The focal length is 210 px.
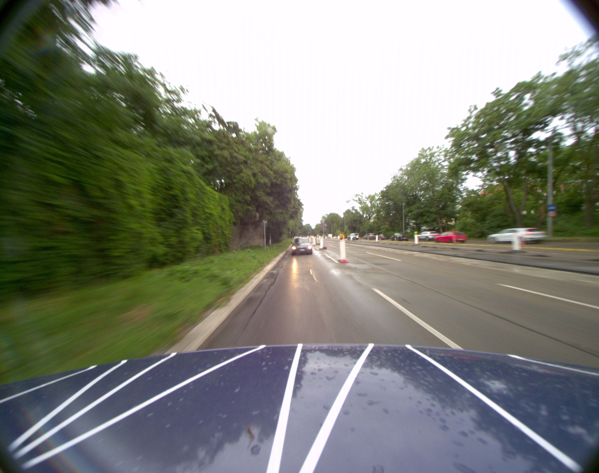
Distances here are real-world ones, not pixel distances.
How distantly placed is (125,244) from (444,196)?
4470cm

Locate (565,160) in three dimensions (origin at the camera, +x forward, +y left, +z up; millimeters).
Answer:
(20654, -26014, 7711)

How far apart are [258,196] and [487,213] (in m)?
31.0

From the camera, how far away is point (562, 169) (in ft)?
72.7

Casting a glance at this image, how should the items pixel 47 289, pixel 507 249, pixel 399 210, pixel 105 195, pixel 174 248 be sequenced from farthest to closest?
1. pixel 399 210
2. pixel 507 249
3. pixel 174 248
4. pixel 105 195
5. pixel 47 289

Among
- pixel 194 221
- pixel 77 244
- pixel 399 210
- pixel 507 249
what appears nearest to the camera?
pixel 77 244

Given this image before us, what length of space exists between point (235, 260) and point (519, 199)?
35.2m

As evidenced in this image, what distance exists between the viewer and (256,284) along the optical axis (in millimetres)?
7032

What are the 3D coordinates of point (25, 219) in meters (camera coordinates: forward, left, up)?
(4.24, 5.55, 0.39)

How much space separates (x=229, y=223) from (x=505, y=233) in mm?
26618

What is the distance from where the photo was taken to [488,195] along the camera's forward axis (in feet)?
113

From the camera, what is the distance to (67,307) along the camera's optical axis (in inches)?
151

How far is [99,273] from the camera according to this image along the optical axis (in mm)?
5496

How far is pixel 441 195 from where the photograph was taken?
37077 mm

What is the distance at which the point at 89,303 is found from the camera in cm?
415

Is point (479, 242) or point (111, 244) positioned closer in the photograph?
point (111, 244)

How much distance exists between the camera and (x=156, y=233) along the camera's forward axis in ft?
27.0

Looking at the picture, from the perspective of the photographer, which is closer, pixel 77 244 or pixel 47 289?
pixel 47 289

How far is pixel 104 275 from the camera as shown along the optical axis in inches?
218

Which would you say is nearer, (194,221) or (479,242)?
(194,221)

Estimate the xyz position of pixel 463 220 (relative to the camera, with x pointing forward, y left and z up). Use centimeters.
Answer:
(3297, -2548, 288)

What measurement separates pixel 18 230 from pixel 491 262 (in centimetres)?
1625

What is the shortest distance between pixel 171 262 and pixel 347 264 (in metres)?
8.33
